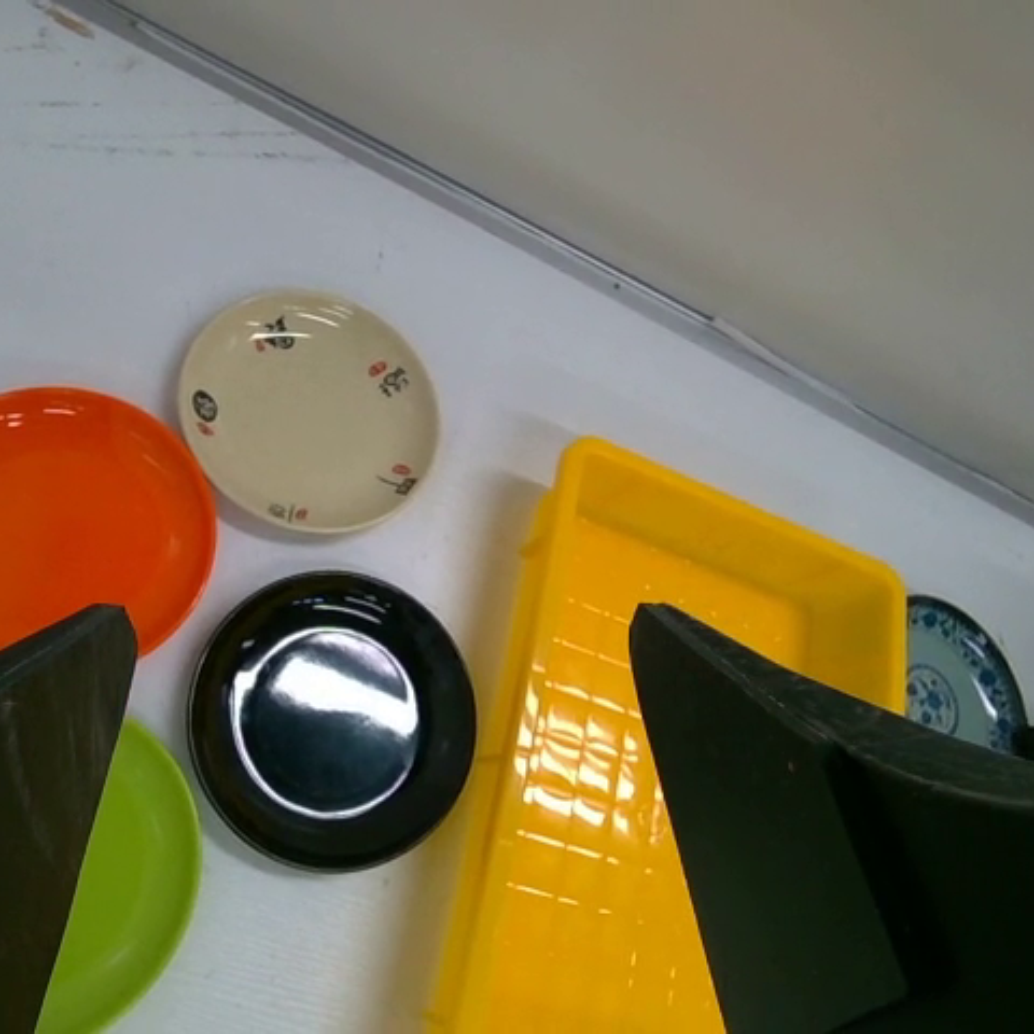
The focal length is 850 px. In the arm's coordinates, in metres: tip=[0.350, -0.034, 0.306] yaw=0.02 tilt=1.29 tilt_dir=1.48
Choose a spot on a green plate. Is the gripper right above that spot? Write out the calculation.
Green plate: pixel (138, 877)
Spot straight below the gripper: (195, 776)
Gap right in the picture ≈ -0.021 m
Gap up in the picture ≈ -0.045 m
Picture right, in the arm's axes = (cos(yaw), sin(yaw)) = (cos(0.02), sin(0.02)) = (1.000, 0.020)
Picture up, in the arm's axes = (-sin(yaw), cos(yaw)) = (-0.020, 1.000)
Move = gap right · picture right + gap up · picture up = -0.021 · (1.000, 0.020) + (-0.045) · (-0.020, 1.000) = (-0.020, -0.045) m
Target = tip + move = (0.350, -0.034) + (-0.020, -0.045) = (0.330, -0.079) m
Distance to move = √((-0.020)² + (-0.045)²) = 0.049 m
Lined up (within 0.02 m)? 0.049 ≥ 0.02, so no
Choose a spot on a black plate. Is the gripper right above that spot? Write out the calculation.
Black plate: pixel (330, 699)
Spot straight below the gripper: (195, 776)
Gap right in the picture ≈ 0.065 m
Gap up in the picture ≈ 0.042 m
Picture right, in the arm's axes = (cos(yaw), sin(yaw)) = (cos(0.02), sin(0.02)) = (1.000, 0.020)
Picture up, in the arm's axes = (-sin(yaw), cos(yaw)) = (-0.020, 1.000)
Move = gap right · picture right + gap up · picture up = 0.065 · (1.000, 0.020) + 0.042 · (-0.020, 1.000) = (0.064, 0.043) m
Target = tip + move = (0.350, -0.034) + (0.064, 0.043) = (0.414, 0.009) m
Distance to move = √(0.064² + 0.043²) = 0.077 m
Lined up (within 0.02 m)? 0.077 ≥ 0.02, so no
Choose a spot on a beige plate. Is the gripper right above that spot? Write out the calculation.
Beige plate: pixel (306, 399)
Spot straight below the gripper: (195, 776)
Gap right in the picture ≈ 0.045 m
Gap up in the picture ≈ 0.214 m
Picture right, in the arm's axes = (cos(yaw), sin(yaw)) = (cos(0.02), sin(0.02)) = (1.000, 0.020)
Picture up, in the arm's axes = (-sin(yaw), cos(yaw)) = (-0.020, 1.000)
Move = gap right · picture right + gap up · picture up = 0.045 · (1.000, 0.020) + 0.214 · (-0.020, 1.000) = (0.041, 0.215) m
Target = tip + move = (0.350, -0.034) + (0.041, 0.215) = (0.391, 0.181) m
Distance to move = √(0.041² + 0.215²) = 0.219 m
Lined up (within 0.02 m)? 0.219 ≥ 0.02, so no
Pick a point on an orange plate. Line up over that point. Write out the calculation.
Orange plate: pixel (52, 500)
Spot straight below the gripper: (195, 776)
Gap right in the picture ≈ -0.081 m
Gap up in the picture ≈ 0.132 m
Picture right, in the arm's axes = (cos(yaw), sin(yaw)) = (cos(0.02), sin(0.02)) = (1.000, 0.020)
Picture up, in the arm's axes = (-sin(yaw), cos(yaw)) = (-0.020, 1.000)
Move = gap right · picture right + gap up · picture up = -0.081 · (1.000, 0.020) + 0.132 · (-0.020, 1.000) = (-0.084, 0.130) m
Target = tip + move = (0.350, -0.034) + (-0.084, 0.130) = (0.266, 0.096) m
Distance to move = √((-0.084)² + 0.130²) = 0.155 m
Already lined up (within 0.02 m)? 0.155 ≥ 0.02, so no
